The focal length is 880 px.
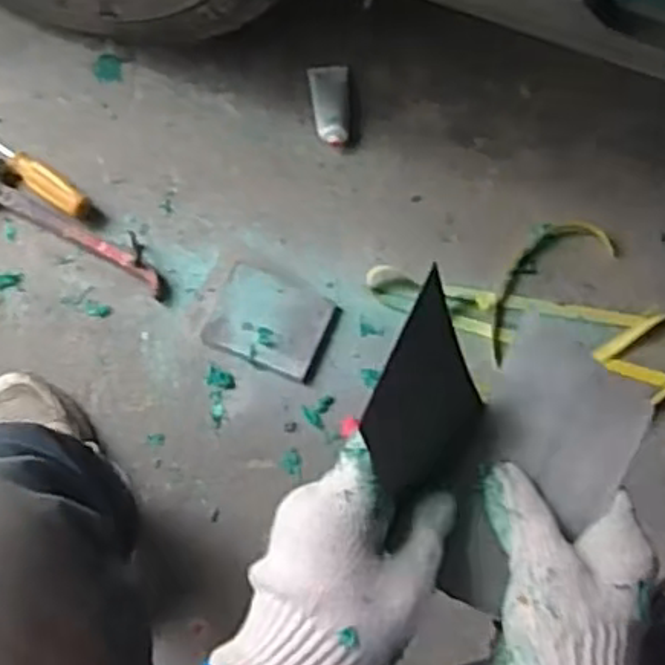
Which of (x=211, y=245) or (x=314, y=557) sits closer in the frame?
(x=314, y=557)

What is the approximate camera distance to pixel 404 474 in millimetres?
391

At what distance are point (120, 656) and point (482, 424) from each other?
0.211 m

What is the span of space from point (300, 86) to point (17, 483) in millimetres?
736

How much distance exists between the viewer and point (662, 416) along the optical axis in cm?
93.5

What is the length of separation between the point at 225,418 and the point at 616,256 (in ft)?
1.497

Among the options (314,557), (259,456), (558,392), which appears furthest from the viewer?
(259,456)

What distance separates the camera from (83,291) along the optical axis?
0.915 metres

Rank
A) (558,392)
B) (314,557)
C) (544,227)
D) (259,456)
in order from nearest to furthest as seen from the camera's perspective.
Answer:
1. (314,557)
2. (558,392)
3. (259,456)
4. (544,227)

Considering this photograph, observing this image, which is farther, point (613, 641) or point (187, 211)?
point (187, 211)

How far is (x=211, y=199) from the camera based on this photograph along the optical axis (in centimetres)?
96.4

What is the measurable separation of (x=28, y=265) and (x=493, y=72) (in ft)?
1.781

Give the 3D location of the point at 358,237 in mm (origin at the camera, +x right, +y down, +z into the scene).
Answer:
(26, -100, 960)

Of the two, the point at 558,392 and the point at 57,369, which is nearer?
the point at 558,392

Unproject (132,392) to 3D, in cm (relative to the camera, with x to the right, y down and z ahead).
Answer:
(-20.7, 6.2, 89.2)

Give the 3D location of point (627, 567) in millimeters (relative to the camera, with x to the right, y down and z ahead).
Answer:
(128, 103, 386)

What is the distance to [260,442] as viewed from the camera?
88.1 centimetres

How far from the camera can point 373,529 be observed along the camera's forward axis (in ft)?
1.208

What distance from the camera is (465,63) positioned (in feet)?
3.300

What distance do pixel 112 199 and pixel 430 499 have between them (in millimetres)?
656

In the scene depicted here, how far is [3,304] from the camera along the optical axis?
0.907 meters

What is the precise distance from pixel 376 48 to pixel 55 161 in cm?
38.1

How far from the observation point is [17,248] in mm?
924
